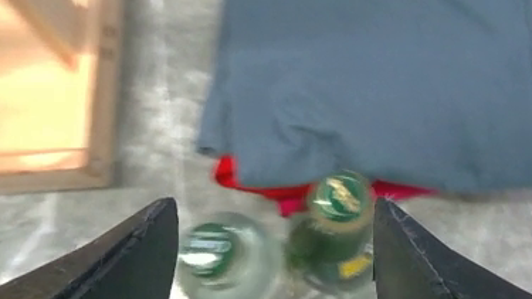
In normalised coordinates running from -1 at the right edge to +1 at the left edge, is the grey cloth at pixel (x=383, y=47)'s horizontal coordinate negative or positive?
Options: positive | negative
-> negative
Someone sharing the camera's viewpoint is told to glance toward the grey cloth at pixel (x=383, y=47). With 12 o'clock straight ahead, should they glance nearer 9 o'clock or 3 o'clock?
Options: 9 o'clock | 3 o'clock
-> 3 o'clock
